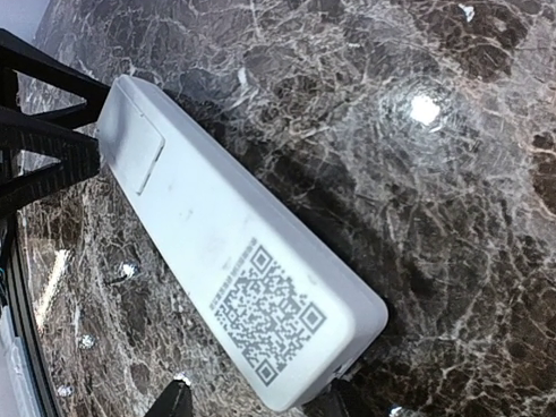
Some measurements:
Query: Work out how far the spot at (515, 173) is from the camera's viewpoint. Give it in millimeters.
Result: Looks like 76 millimeters.
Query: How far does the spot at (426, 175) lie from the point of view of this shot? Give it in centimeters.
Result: 9.1 centimeters.
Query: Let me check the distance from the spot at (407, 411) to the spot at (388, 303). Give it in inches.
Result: roughly 1.1 inches
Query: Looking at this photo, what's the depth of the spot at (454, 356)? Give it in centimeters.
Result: Close to 8.1 centimeters.
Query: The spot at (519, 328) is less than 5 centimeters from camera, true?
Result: Nope
